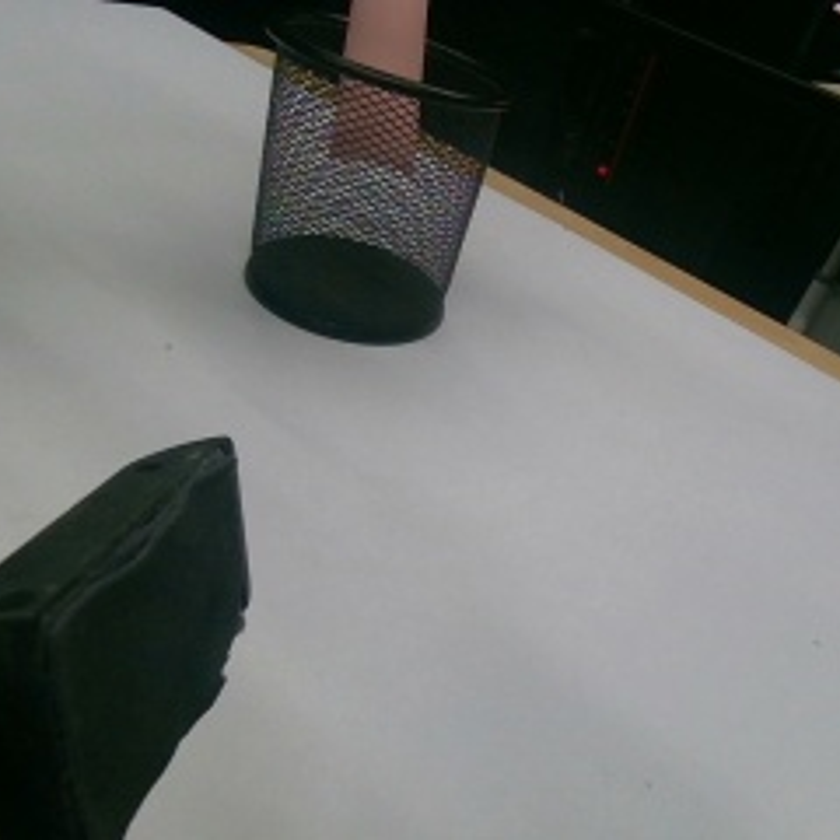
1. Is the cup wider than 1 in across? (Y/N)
Y
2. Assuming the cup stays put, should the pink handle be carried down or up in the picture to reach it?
down
